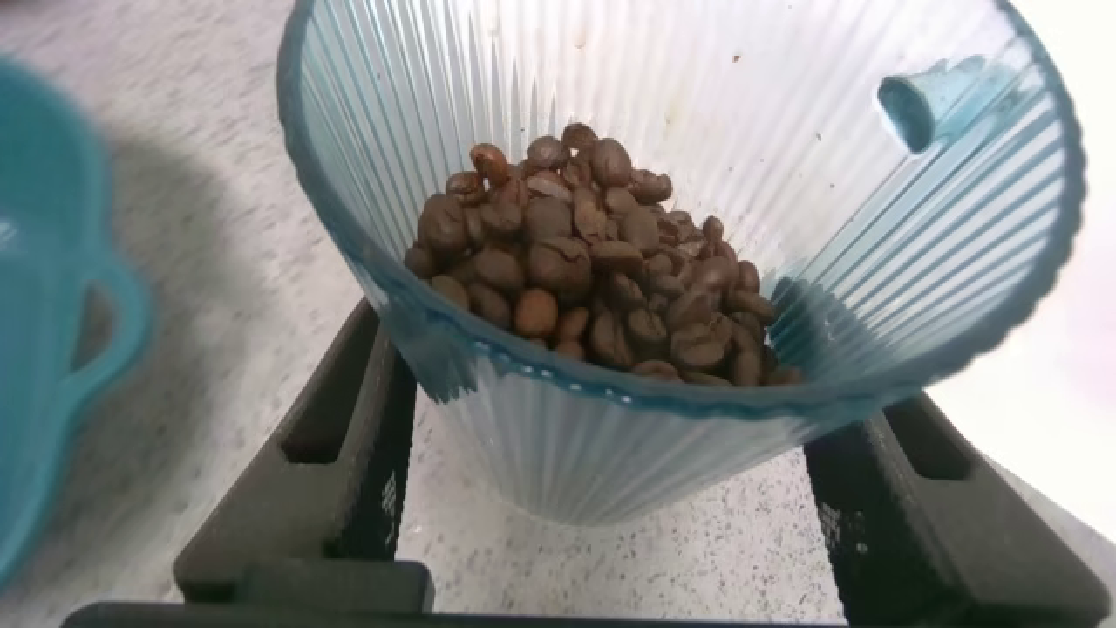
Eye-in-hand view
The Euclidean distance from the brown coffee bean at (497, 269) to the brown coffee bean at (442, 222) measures 1.5 cm.
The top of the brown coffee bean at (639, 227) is 18.7 cm above the work surface.
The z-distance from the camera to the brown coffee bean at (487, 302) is 10.4 cm.
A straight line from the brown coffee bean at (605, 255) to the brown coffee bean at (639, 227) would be 1.1 cm long.
